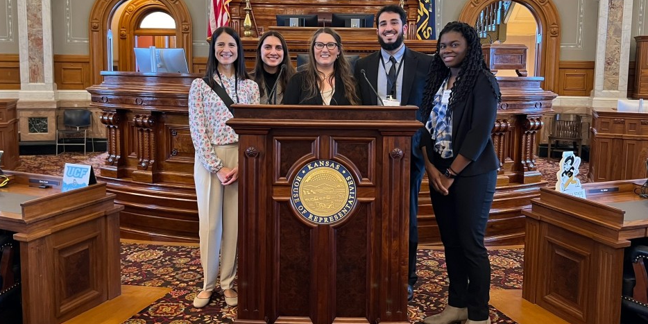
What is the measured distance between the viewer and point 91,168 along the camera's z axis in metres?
3.18

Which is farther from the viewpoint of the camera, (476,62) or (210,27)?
(210,27)

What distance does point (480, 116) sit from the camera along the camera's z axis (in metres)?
2.66

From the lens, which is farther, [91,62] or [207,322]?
[91,62]

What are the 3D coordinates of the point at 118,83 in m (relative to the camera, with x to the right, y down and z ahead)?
(-1.92, -0.73, 5.36)

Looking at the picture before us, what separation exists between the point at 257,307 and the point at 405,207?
77 cm

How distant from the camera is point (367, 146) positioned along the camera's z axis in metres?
2.44

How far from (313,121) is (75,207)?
1476mm

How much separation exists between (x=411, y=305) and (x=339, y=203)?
3.92 feet

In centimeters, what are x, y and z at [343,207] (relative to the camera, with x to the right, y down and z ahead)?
(8, 19, 246)

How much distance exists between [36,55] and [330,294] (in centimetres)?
994

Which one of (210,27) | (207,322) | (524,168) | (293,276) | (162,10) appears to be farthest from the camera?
(162,10)

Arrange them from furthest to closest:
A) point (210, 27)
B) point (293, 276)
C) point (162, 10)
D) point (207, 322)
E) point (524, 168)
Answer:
point (162, 10), point (210, 27), point (524, 168), point (207, 322), point (293, 276)

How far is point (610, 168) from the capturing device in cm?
762

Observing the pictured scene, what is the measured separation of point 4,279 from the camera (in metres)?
2.80

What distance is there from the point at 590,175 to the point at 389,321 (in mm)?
6670

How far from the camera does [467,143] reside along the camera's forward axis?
2674mm

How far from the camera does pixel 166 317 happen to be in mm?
3154

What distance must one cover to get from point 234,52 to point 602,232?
211 cm

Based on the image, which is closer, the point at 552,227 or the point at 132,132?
the point at 552,227

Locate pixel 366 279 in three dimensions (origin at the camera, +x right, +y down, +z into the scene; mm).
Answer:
(185, 511, 2510)

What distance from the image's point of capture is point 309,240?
2492mm

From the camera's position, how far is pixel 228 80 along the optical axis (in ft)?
10.6
